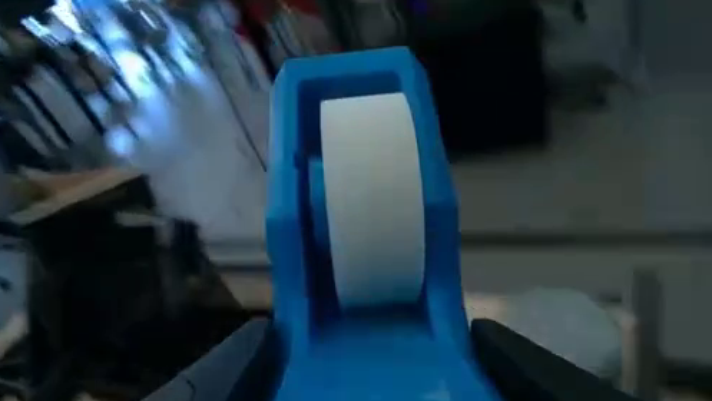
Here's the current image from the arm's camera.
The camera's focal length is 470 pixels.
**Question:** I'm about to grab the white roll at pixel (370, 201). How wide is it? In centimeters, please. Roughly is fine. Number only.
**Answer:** 2

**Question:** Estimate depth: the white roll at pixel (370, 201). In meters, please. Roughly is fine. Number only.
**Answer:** 0.09

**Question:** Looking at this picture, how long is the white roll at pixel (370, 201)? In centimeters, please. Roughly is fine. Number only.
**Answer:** 4

